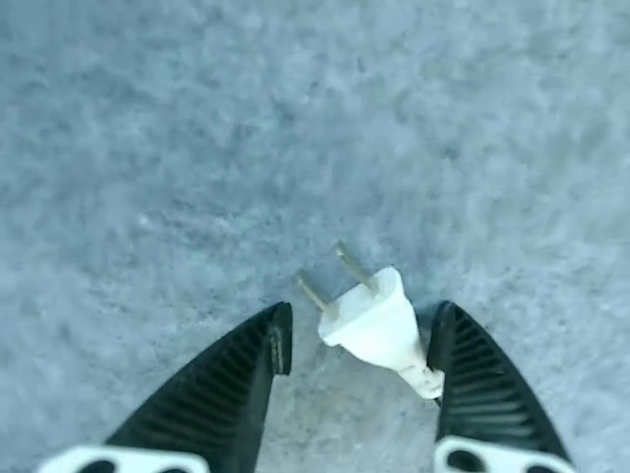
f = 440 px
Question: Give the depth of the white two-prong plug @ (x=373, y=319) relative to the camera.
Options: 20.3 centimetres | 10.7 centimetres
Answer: 10.7 centimetres

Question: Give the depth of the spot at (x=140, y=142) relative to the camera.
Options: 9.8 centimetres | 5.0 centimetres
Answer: 9.8 centimetres

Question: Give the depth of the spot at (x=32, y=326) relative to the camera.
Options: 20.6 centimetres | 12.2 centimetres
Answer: 12.2 centimetres

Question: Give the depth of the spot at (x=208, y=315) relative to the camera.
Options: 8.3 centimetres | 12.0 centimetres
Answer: 12.0 centimetres

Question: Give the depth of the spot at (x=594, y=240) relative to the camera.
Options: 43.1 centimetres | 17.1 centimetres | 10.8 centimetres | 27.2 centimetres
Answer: 10.8 centimetres

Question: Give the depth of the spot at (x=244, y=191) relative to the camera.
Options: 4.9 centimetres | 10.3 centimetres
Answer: 10.3 centimetres

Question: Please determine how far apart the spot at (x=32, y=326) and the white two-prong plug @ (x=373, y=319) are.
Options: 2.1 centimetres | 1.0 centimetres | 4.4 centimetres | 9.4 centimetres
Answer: 9.4 centimetres

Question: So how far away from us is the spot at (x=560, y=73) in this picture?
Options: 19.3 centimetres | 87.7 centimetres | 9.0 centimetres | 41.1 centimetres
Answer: 9.0 centimetres

